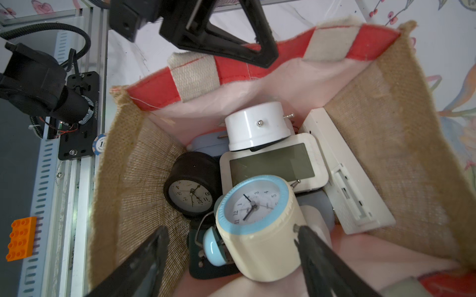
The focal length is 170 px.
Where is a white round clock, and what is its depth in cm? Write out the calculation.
Pixel: (257, 126)
Edges: (252, 106), (262, 144)
Size in the image = √((262 - 252)² + (144 - 106)²) = 39 px
True size ≈ 4.3 cm
Depth = focal length · true size / size in the image = 170 · 4.3 / 39 = 18.7 cm
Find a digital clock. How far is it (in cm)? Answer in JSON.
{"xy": [272, 164], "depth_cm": 22.4}
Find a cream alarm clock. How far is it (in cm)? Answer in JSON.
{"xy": [257, 231], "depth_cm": 13.3}
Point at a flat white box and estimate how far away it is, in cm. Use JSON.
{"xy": [347, 174], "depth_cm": 19.9}
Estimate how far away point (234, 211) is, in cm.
17.1
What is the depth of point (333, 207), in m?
0.217
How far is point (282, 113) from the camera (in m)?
0.209
